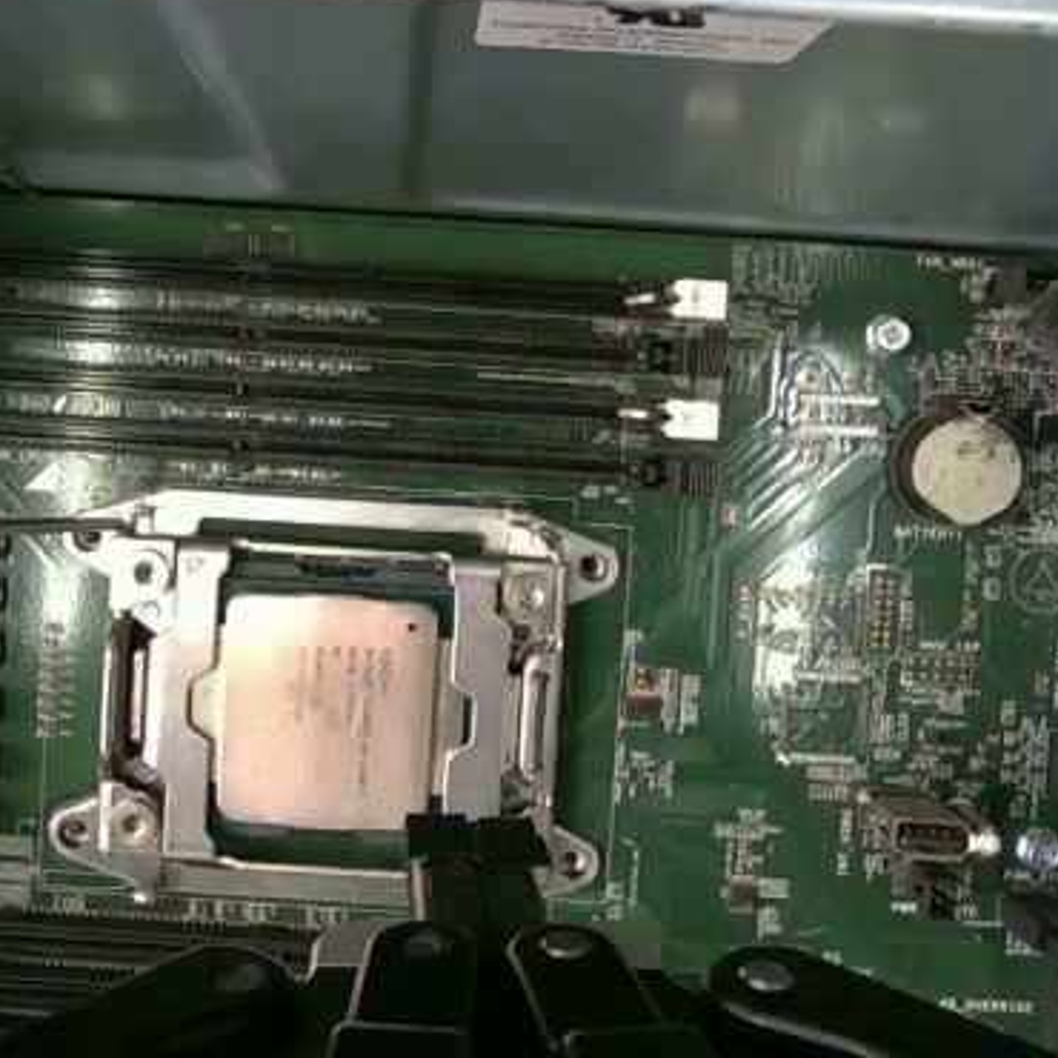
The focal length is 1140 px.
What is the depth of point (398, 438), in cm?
20.9
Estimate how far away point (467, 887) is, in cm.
13.2
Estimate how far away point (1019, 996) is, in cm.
21.1
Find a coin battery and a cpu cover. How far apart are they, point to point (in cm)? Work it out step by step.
Coin battery: pixel (956, 461), depth ≈ 20.4 cm
Cpu cover: pixel (507, 687), depth ≈ 20.4 cm
Offset across the image ≈ 9.1 cm
Depth offset = 20.4 - 20.4 = 0.0 cm
Distance = √(offset across the image² + depth offset²) = √(9.1² + 0.0²) = 9.1 cm
